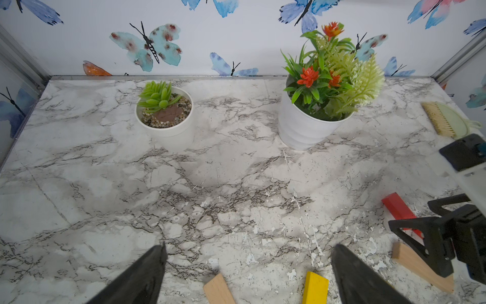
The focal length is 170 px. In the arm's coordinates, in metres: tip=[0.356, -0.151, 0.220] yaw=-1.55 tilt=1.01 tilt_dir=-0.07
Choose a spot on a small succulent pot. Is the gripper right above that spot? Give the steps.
Small succulent pot: pixel (173, 132)
Going straight down, the gripper lands at: (227, 259)
Gap right in the image: about -0.102 m
Gap up in the image: about 0.171 m
Image right, in the arm's axes = (cos(yaw), sin(yaw)) = (cos(-1.55), sin(-1.55)) = (0.021, -1.000)
Image up, in the arm's axes = (-sin(yaw), cos(yaw)) = (1.000, 0.021)
Move = gap right * image right + gap up * image up = -0.102 * (0.021, -1.000) + 0.171 * (1.000, 0.021) = (0.169, 0.106) m
New position = tip + move = (0.356, -0.151) + (0.169, 0.106) = (0.525, -0.045) m
Distance to move = sqrt(0.169^2 + 0.106^2) = 0.199 m
Lined up (within 0.02 m)? 0.199 >= 0.02, so no
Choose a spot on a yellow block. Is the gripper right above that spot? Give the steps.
Yellow block: pixel (316, 283)
Going straight down, the gripper lands at: (227, 259)
Gap right in the image: about 0.134 m
Gap up in the image: about -0.030 m
Image right, in the arm's axes = (cos(yaw), sin(yaw)) = (cos(-1.55), sin(-1.55)) = (0.021, -1.000)
Image up, in the arm's axes = (-sin(yaw), cos(yaw)) = (1.000, 0.021)
Move = gap right * image right + gap up * image up = 0.134 * (0.021, -1.000) + (-0.030) * (1.000, 0.021) = (-0.027, -0.135) m
New position = tip + move = (0.356, -0.151) + (-0.027, -0.135) = (0.329, -0.286) m
Distance to move = sqrt((-0.027)^2 + (-0.135)^2) = 0.138 m
Lined up (within 0.02 m)? 0.138 >= 0.02, so no
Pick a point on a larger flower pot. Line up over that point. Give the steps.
Larger flower pot: pixel (302, 131)
Going straight down, the gripper lands at: (227, 259)
Gap right in the image: about 0.123 m
Gap up in the image: about 0.186 m
Image right, in the arm's axes = (cos(yaw), sin(yaw)) = (cos(-1.55), sin(-1.55)) = (0.021, -1.000)
Image up, in the arm's axes = (-sin(yaw), cos(yaw)) = (1.000, 0.021)
Move = gap right * image right + gap up * image up = 0.123 * (0.021, -1.000) + 0.186 * (1.000, 0.021) = (0.189, -0.119) m
New position = tip + move = (0.356, -0.151) + (0.189, -0.119) = (0.545, -0.270) m
Distance to move = sqrt(0.189^2 + (-0.119)^2) = 0.223 m
Lined up already (within 0.02 m)? 0.223 >= 0.02, so no
